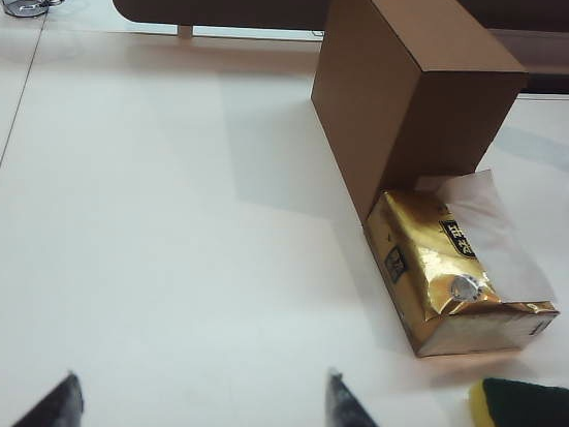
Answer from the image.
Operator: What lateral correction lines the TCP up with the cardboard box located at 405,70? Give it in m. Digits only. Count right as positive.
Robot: +0.133
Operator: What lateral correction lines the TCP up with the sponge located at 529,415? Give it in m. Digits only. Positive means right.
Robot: +0.201
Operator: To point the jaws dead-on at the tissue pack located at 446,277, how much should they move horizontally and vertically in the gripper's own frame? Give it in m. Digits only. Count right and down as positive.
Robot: [+0.159, +0.145]
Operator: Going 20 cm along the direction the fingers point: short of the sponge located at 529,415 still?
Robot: no
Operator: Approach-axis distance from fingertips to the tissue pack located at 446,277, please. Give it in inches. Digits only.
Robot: 8.9
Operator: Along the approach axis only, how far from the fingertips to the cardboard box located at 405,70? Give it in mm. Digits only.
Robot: 321
